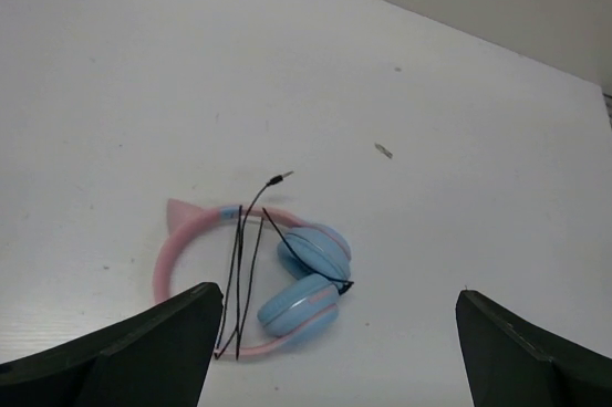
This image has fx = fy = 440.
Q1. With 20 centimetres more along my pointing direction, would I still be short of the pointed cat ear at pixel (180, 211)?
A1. yes

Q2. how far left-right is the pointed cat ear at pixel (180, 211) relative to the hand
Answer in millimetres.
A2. left by 194 millimetres

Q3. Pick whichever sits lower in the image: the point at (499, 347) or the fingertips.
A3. the point at (499, 347)

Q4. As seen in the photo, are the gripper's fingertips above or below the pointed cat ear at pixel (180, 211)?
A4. below

